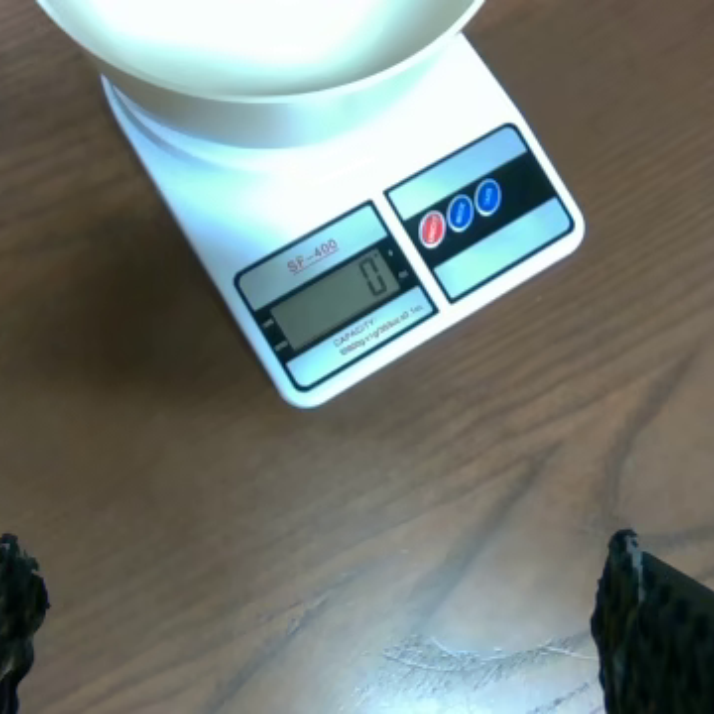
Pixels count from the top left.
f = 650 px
Operator: You're trying to reach the white scale at [365, 231]. Move left or right?
Robot: Right
Operator: In gripper-forward terms, how far away is the white scale at [365, 231] from the tips? A rough figure will do.
Robot: 192mm
